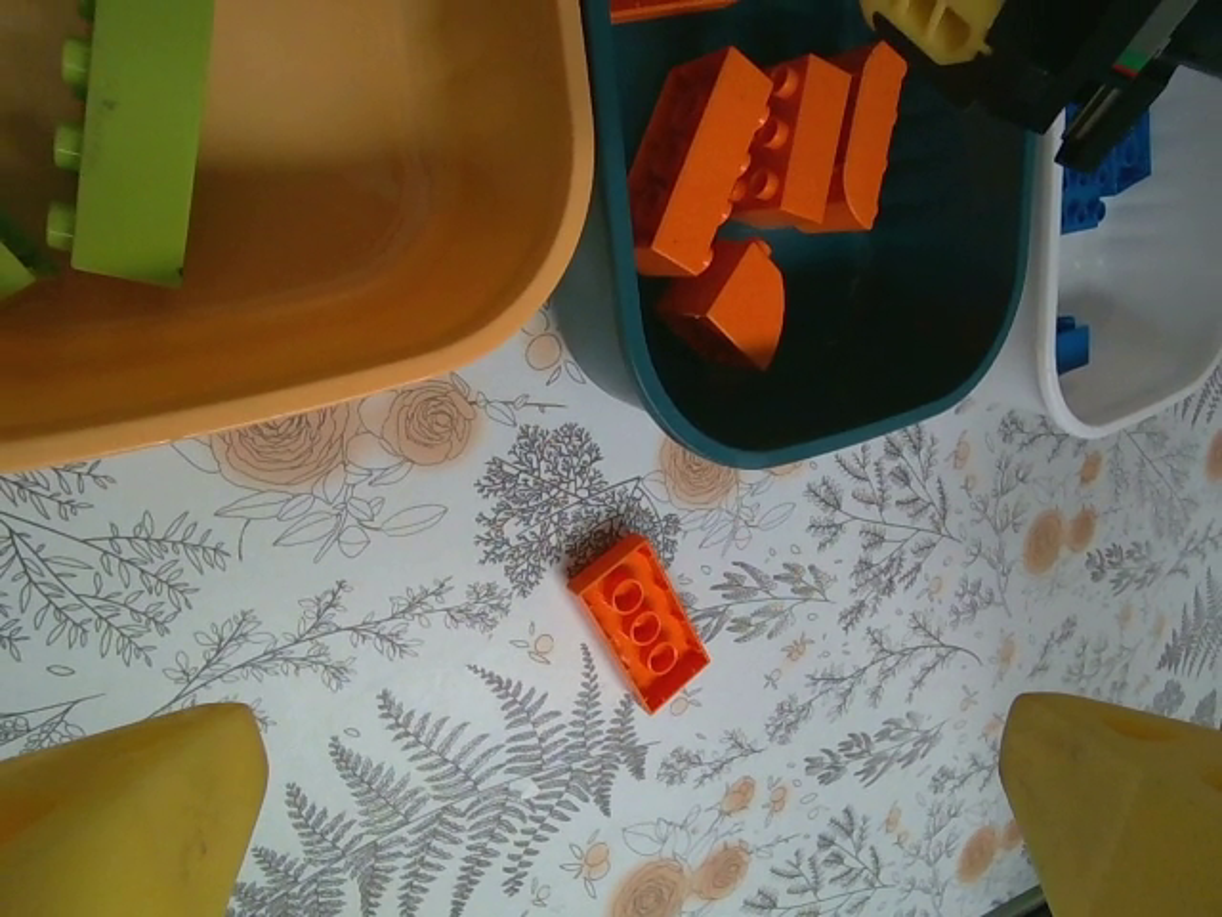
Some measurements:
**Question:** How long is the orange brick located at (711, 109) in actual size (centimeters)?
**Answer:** 6.8 centimetres

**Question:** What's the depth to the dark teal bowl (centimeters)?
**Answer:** 28.0 centimetres

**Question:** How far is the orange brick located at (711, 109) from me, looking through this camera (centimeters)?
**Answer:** 21.4 centimetres

